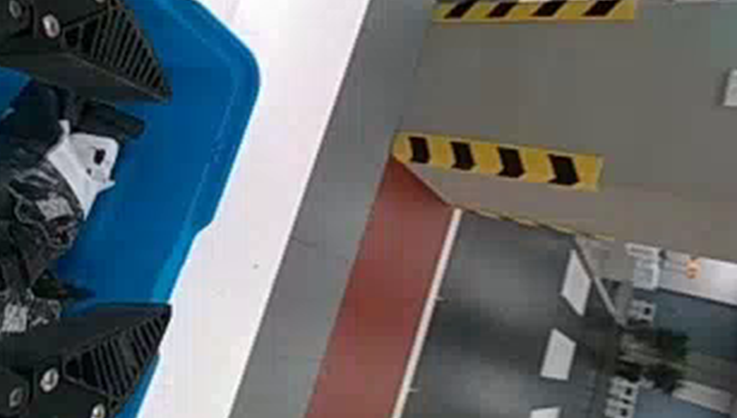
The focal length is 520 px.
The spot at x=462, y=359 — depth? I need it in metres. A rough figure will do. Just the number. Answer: 3.7
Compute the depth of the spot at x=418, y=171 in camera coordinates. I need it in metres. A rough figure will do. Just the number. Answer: 2.3
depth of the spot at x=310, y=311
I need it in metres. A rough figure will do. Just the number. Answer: 2.0
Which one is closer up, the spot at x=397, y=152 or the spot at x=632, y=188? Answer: spot at x=632, y=188
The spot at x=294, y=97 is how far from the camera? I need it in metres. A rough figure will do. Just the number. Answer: 0.5
